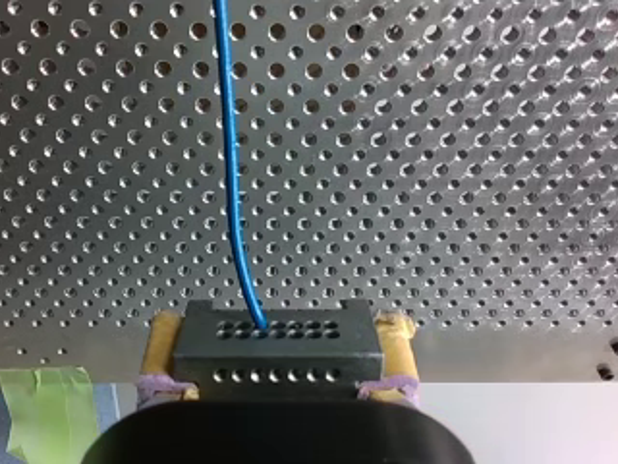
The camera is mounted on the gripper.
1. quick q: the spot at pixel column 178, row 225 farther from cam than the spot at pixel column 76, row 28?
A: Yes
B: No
A
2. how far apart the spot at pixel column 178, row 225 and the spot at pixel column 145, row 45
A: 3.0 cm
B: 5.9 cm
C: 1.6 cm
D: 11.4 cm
D
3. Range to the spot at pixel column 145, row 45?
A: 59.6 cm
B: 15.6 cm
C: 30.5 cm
C
